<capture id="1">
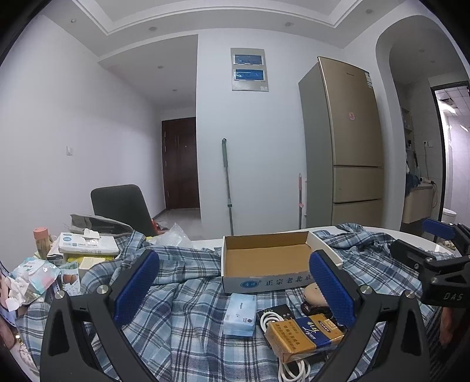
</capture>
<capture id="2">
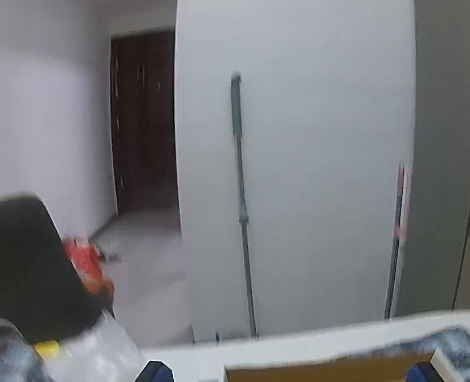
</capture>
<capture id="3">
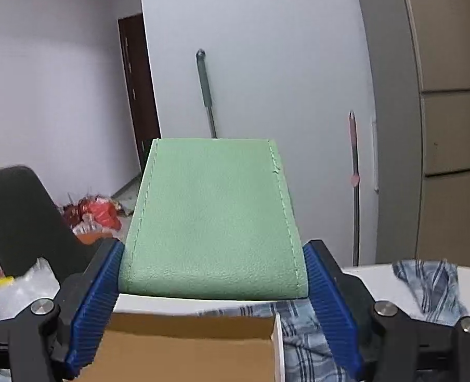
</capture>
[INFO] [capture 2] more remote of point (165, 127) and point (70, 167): point (165, 127)
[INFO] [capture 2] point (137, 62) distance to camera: 3.77 m
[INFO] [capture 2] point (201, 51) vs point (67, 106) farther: point (67, 106)
